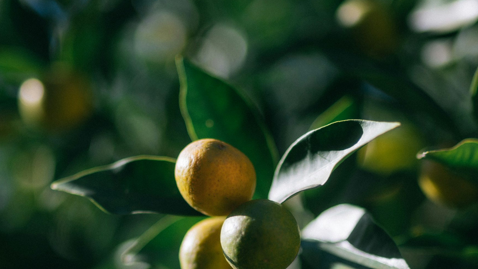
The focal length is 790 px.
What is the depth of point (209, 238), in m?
0.290
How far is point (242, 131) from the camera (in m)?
0.328
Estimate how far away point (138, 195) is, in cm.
31.2
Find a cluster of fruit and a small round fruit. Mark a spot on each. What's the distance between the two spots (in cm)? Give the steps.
Cluster of fruit: at (230, 219), depth: about 27.3 cm
Small round fruit: at (260, 239), depth: about 26.3 cm
Offset across the image: about 1.2 cm
Depth offset = 27.3 - 26.3 = 1.0 cm
Total distance = sqrt(offset across the image^2 + depth offset^2) = sqrt(1.2^2 + 1.0^2) = 1.6 cm
